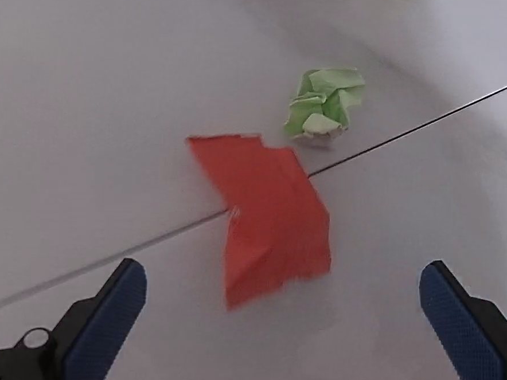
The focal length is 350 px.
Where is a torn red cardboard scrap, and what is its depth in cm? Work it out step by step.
Location: (280, 219)
Endpoints: (248, 136), (283, 284)
Size in pixels = sqrt((283 - 248)**2 + (284 - 136)**2) = 152 px
Physical size ~ 7.3 cm
Depth = focal length * physical size / size in pixels = 350 * 7.3 / 152 = 16.8 cm
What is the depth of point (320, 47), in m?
0.214
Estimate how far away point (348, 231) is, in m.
0.187
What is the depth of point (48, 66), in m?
0.177
